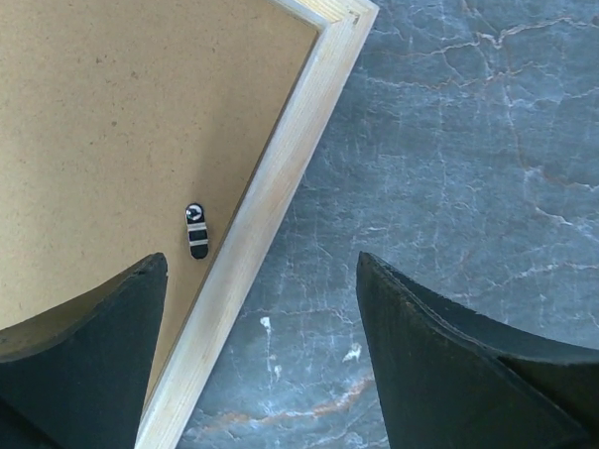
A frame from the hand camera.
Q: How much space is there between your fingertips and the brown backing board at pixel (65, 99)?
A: 3.9 inches
